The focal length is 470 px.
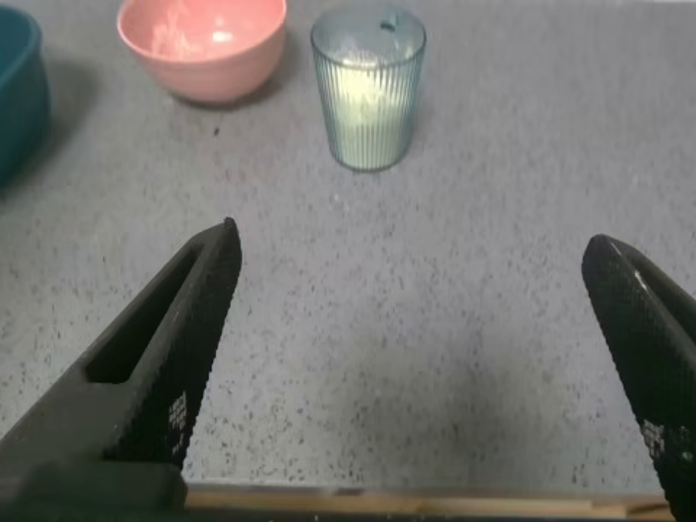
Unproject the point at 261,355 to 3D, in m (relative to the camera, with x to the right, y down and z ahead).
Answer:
(-0.059, 0.065, 0.326)

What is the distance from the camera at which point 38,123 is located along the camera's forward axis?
0.426 meters

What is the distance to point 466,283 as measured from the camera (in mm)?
350

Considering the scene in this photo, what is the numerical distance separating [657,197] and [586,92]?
0.468 ft

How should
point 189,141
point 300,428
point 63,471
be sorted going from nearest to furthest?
point 63,471 < point 300,428 < point 189,141

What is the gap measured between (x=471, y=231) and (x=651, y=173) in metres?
0.181

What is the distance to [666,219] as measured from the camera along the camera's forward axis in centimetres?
37.5

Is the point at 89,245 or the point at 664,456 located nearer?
the point at 664,456

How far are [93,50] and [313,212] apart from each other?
344mm

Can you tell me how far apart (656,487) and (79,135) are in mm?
539

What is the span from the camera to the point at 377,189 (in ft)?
1.328

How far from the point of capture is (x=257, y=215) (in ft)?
1.294

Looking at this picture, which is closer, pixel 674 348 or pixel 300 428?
pixel 674 348

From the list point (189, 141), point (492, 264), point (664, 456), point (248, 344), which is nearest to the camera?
point (664, 456)

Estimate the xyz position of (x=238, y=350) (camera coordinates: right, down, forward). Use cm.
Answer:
(-7.5, 6.2, 33.0)

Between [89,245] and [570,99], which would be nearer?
[89,245]

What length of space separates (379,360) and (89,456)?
26.5 cm

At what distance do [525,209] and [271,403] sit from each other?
0.253 m

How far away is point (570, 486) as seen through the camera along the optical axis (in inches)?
10.69

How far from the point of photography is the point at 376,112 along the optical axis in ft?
1.166

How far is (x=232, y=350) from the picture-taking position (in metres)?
0.329

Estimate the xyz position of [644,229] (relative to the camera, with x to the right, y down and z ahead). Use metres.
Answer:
(0.242, -0.026, 0.371)

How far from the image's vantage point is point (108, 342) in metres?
0.083
